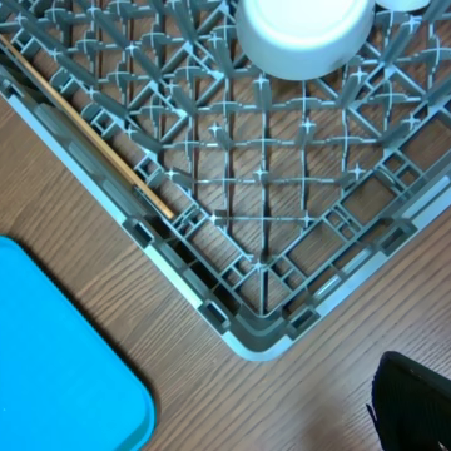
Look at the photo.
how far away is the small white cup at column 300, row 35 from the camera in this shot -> 31.5 centimetres
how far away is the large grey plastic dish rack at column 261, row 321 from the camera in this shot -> 38.9 centimetres
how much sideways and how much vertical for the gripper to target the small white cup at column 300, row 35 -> Right 9.3 centimetres, up 7.4 centimetres
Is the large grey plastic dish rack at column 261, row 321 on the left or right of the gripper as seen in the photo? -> Right
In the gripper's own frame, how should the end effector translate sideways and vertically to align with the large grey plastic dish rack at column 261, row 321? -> Right 7.8 centimetres, down 17.5 centimetres
